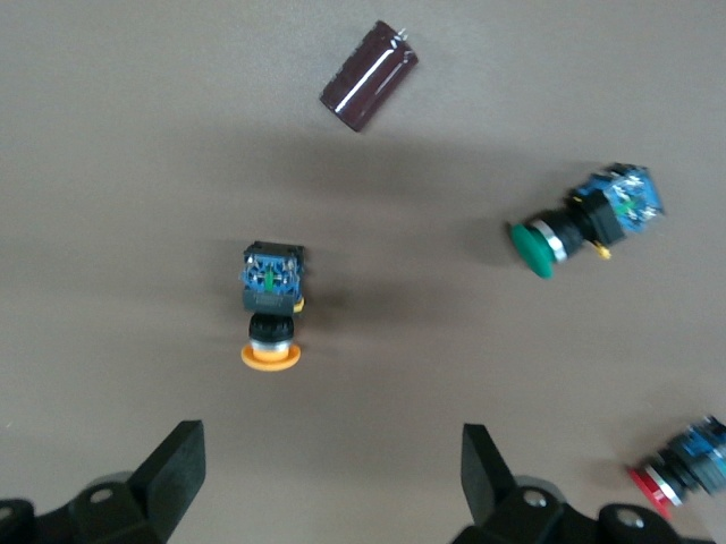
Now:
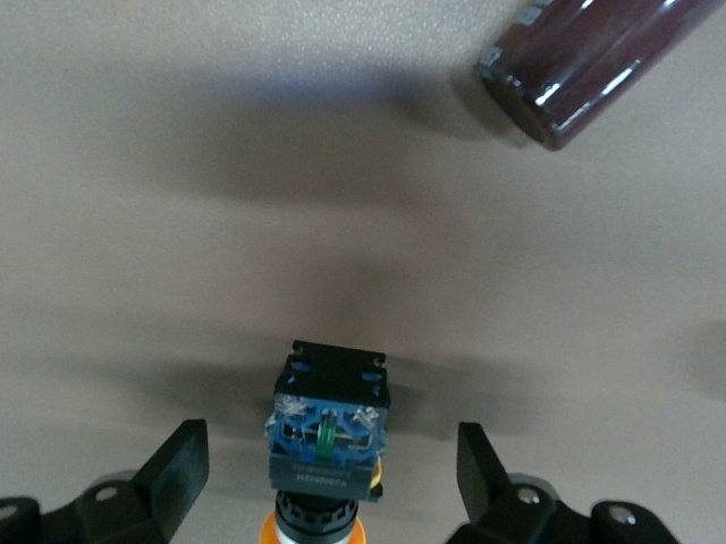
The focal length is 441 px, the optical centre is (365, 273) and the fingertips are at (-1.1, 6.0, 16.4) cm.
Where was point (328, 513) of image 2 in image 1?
[274, 325]
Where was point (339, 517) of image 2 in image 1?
[281, 328]
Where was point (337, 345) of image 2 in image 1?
[278, 241]
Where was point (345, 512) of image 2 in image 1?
[284, 326]
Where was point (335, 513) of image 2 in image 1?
[278, 325]
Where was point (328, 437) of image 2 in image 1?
[270, 278]
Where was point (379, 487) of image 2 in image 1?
[303, 317]
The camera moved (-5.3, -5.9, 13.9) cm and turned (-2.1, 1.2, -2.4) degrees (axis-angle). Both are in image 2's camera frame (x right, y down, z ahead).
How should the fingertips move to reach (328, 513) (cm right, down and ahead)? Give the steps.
Match in image 1: (274, 325)
Lens distortion: small
With the camera's turn undone = (274, 325) rotated by (2.1, -1.2, 2.4) degrees = (263, 305)
Parallax in y = 305 - 513 = -208 px
Pixels from centre = 305 - 273 = 32 px
Depth = (focal length * move down - pixels from centre * move ahead) / parallax = (441 * (-5.9) - 32 * 13.9) / (-208) = (-2601.9 - 444.8) / (-208) = -3046.7 / (-208) = 14.6 cm
Right of the camera ≈ -1.3 cm
Down from the camera ≈ 8.1 cm
From the fingertips = (right, down, depth) - fingertips = (-1.3, 8.1, 14.6) - (-1.1, 6.0, 16.4) = (-0.2, 2.1, -1.8) cm
Between the fingers? no
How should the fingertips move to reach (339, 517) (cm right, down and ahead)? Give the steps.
Match in image 1: (281, 328)
Lens distortion: small
With the camera's turn undone = (281, 328) rotated by (2.1, -1.2, 2.4) degrees = (270, 308)
Parallax in y = 308 - 517 = -209 px
Pixels from centre = 308 - 273 = 35 px
Depth = (focal length * move down - pixels from centre * move ahead) / parallax = (441 * (-5.9) - 35 * 13.9) / (-209) = (-2601.9 - 486.5) / (-209) = -3088.4 / (-209) = 14.8 cm
Right of the camera = (x - centre x) * depth / focal length = (339 - 365) * 14.8 / 441 = -0.9 cm
Down from the camera = (y - centre y) * depth / focal length = (517 - 273) * 14.8 / 441 = 8.2 cm
From the fingertips = (right, down, depth) - fingertips = (-0.9, 8.2, 14.8) - (-1.1, 6.0, 16.4) = (0.2, 2.2, -1.6) cm
Between the fingers? no
